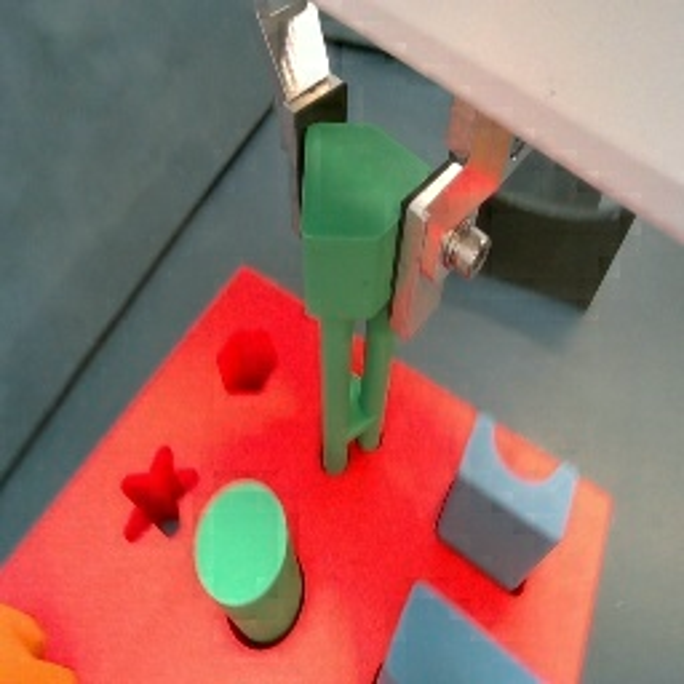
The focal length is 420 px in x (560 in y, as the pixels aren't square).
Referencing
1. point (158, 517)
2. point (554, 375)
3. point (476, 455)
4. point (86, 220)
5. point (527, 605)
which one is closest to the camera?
point (476, 455)

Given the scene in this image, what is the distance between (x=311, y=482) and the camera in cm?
20.6

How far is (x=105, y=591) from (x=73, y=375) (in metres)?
0.152

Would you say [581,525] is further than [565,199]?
No

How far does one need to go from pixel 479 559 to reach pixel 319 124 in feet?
0.480

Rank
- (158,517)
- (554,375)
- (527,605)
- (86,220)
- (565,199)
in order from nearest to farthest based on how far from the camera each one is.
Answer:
(527,605) < (158,517) < (554,375) < (86,220) < (565,199)

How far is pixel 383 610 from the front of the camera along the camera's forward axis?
17.8 cm

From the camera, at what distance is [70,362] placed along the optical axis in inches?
11.47

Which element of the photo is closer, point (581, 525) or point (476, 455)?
point (476, 455)

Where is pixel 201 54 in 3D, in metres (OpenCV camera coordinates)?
(-0.125, -0.206, 0.393)

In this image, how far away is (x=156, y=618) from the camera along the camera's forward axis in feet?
0.589

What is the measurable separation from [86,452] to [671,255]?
0.452 meters

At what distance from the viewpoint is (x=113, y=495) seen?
206mm

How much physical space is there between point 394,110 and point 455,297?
0.663ft

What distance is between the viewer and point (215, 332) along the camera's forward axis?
0.250 m

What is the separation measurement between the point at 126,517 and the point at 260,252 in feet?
0.646

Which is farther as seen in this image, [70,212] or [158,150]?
[158,150]

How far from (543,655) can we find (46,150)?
37.5 centimetres

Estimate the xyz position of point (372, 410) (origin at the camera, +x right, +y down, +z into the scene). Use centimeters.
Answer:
(1.7, 2.1, 18.2)

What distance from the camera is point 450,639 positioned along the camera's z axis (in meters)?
0.082

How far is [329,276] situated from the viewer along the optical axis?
0.125m

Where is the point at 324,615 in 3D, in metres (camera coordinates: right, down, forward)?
(-0.004, 0.087, 0.178)

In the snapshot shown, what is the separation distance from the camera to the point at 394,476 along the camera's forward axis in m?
0.206
